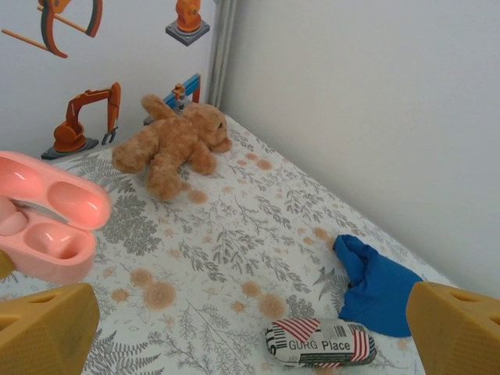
Which of left or right would make the claim 'the striped pouch isn't on the gripper's ___' the truth, judging by the camera view?
Left.
If the hand sits mid-frame, which side of it, left or right, has more room to spare because of the open case at <47, 226>?
Right.
To close the sideways distance to the striped pouch, should the arm shift left or right as seen by the wrist camera?
Right.
The open case at <47, 226> would end up on which side, right or left, if the picture were turned through 360°?
Left.
